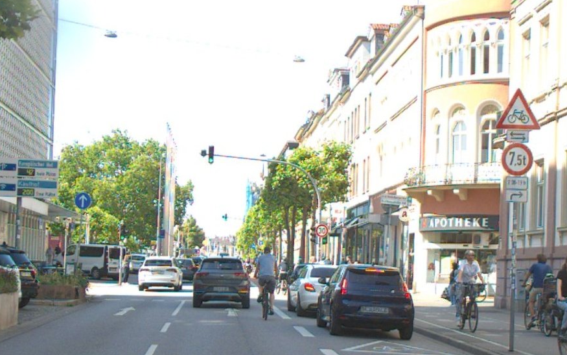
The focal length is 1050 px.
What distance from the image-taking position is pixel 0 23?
834 inches

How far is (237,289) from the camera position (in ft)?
103

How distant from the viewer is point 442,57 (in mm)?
51698

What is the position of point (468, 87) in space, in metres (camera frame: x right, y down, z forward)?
(8.75, -4.01, 50.34)

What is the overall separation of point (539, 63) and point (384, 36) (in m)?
33.6

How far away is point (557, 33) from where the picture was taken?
3287 cm

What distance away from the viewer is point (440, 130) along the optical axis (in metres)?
51.6

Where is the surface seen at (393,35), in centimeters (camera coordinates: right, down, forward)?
(615, -758, 6000)

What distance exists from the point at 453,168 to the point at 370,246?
18160 millimetres

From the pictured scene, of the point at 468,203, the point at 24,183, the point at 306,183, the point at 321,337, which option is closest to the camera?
the point at 321,337

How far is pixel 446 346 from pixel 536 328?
5.80 meters

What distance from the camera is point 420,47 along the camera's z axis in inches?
2119

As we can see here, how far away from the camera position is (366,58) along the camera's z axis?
75248 mm

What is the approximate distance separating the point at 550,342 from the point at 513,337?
1.28 meters

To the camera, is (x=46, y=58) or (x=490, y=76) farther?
(x=46, y=58)

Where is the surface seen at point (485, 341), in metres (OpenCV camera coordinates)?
(4.10, 3.16, 21.23)

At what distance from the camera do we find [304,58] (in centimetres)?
4446

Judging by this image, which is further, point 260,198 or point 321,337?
point 260,198

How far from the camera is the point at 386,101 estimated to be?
65.8 meters

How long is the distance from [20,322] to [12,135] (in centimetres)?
4326

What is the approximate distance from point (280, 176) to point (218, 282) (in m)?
25.9

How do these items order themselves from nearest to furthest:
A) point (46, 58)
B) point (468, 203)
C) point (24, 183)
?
1. point (24, 183)
2. point (468, 203)
3. point (46, 58)

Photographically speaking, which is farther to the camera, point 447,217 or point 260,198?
point 260,198
